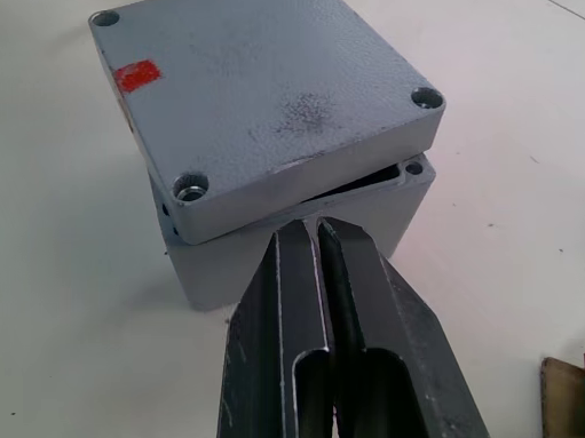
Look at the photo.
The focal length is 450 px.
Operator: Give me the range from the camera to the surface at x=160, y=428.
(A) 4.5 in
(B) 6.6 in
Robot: A
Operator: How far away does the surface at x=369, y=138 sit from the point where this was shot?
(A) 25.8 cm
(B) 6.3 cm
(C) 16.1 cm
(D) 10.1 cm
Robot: D
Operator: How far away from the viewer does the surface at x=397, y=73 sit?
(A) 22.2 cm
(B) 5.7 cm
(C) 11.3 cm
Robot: C
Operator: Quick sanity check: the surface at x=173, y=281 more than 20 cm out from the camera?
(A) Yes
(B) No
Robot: B
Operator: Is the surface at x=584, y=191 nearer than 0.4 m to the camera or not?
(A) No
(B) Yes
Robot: B
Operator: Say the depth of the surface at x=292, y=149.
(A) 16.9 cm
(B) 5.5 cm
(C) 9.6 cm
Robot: C
